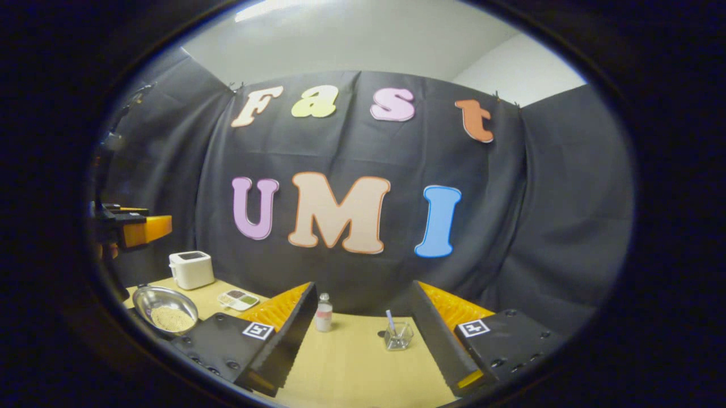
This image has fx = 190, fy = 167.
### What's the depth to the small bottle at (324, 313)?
19.4 inches

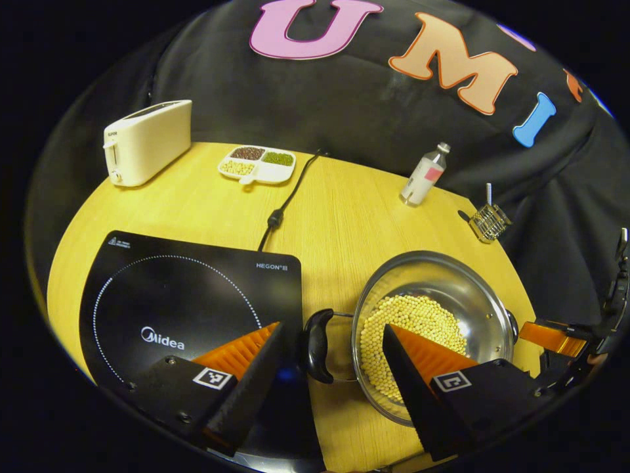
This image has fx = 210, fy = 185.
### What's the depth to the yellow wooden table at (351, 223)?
14.5 inches

